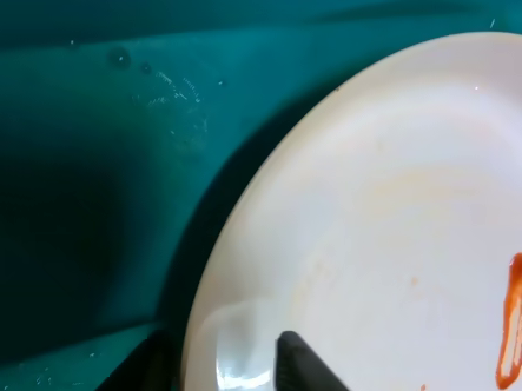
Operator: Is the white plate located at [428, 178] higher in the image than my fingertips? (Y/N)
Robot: Y
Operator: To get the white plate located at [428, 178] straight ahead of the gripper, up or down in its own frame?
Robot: up
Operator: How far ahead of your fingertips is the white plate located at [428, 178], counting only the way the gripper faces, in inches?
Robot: 1.3 in
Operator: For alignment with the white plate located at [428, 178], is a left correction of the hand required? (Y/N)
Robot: N
